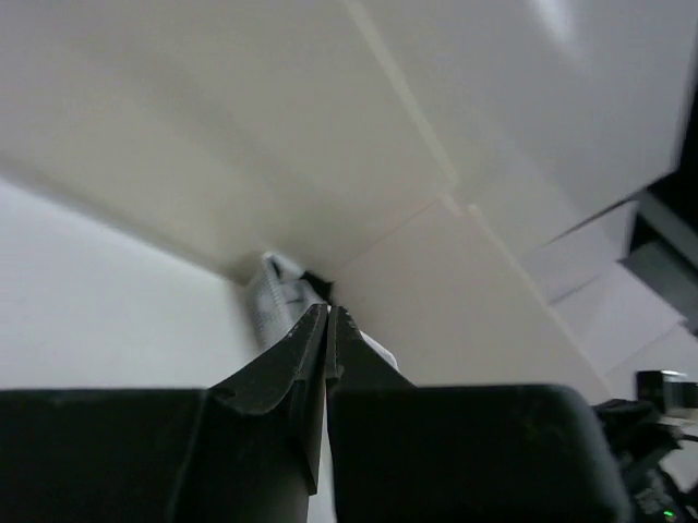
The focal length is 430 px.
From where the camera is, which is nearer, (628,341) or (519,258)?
(519,258)

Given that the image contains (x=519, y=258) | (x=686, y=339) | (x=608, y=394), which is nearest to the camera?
(x=608, y=394)

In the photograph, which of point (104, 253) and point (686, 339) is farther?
point (686, 339)

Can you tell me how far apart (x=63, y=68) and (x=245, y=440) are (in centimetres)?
66.0

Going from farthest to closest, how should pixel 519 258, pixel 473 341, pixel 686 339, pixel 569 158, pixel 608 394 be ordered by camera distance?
pixel 686 339, pixel 519 258, pixel 569 158, pixel 473 341, pixel 608 394

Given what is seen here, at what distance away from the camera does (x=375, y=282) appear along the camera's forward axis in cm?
107.3

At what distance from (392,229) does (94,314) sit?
0.710m

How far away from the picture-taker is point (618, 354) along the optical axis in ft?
6.066

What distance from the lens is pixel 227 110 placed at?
2.181 feet

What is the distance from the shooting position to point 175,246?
0.847m

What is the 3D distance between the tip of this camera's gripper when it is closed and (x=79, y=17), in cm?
56.1

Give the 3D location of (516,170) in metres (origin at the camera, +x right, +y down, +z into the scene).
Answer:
(0.463, -0.257, 1.117)

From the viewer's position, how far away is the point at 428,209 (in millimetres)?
1063

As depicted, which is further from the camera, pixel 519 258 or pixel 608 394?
pixel 519 258

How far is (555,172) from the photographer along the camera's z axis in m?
1.197

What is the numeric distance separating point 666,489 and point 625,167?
1272 millimetres

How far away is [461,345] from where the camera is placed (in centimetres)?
91.2

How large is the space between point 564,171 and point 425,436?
136.6 centimetres

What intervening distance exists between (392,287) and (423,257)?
10.5cm

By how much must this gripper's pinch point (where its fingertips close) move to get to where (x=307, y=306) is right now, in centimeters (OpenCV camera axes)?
(-7.0, 6.9, 78.6)

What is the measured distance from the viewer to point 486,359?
878 mm

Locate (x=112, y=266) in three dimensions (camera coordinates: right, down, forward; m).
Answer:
(-0.368, -0.002, 0.681)

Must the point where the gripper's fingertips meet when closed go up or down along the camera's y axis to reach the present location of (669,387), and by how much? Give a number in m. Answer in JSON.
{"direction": "down", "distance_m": 0.093}

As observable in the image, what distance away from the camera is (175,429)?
0.106 feet

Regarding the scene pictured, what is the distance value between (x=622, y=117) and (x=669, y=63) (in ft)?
0.468

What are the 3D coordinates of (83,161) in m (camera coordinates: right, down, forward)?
(-0.394, -0.162, 0.644)

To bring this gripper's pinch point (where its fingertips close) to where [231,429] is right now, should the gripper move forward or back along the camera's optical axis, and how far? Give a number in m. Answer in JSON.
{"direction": "back", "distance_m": 0.111}
